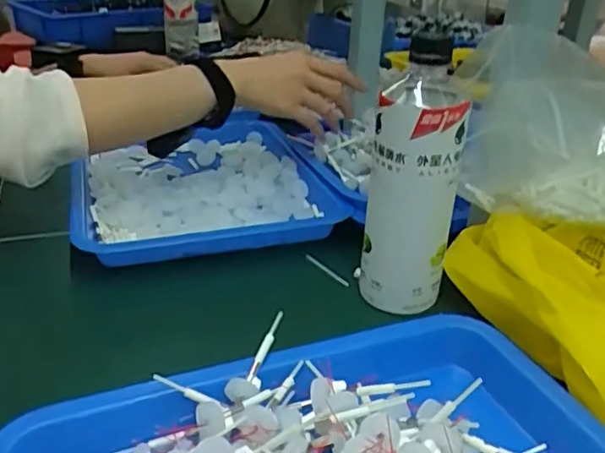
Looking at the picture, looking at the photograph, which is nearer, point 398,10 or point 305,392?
point 305,392

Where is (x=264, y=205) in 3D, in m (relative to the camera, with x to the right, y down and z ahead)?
(-0.040, -0.022, 0.648)

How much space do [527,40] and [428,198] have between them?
0.148 meters

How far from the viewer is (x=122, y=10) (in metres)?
1.256

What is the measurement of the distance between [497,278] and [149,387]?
0.872 ft

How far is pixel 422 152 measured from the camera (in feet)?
1.421

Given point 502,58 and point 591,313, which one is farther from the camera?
point 502,58

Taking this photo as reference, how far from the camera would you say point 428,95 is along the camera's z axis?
1.506 ft

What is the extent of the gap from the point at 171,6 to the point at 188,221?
84.5 cm

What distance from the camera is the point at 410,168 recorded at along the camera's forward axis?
1.445 feet

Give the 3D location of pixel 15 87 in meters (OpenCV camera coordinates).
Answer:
(-0.242, -0.117, 0.510)

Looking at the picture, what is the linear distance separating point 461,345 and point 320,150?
350 millimetres

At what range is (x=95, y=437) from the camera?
1.133 ft

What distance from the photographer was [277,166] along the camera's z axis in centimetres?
72.8

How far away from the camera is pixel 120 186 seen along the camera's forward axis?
650 mm

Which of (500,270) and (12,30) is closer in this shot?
(500,270)

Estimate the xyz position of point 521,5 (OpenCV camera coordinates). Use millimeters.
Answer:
(170, -171, 469)

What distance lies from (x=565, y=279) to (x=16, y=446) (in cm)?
35.3

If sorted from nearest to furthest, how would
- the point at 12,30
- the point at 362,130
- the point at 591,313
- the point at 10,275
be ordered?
the point at 591,313
the point at 10,275
the point at 362,130
the point at 12,30

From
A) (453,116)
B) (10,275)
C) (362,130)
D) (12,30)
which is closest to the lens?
(453,116)

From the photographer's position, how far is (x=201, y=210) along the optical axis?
0.629 m

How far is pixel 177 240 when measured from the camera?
1.743 feet

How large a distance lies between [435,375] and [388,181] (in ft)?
0.479
